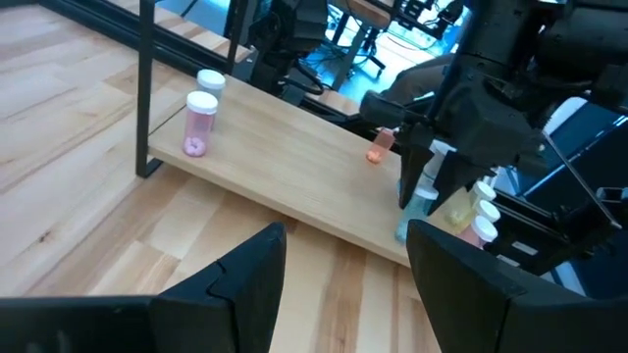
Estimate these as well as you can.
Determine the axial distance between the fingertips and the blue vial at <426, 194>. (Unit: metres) 0.201 metres
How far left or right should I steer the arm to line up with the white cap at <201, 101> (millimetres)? left 114 millimetres
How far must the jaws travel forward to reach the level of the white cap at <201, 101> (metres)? 0.192 metres
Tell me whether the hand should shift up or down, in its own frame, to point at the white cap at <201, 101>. up
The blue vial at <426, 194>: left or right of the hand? right
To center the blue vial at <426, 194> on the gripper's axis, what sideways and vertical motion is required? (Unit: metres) right 0.099 metres / down 0.069 metres
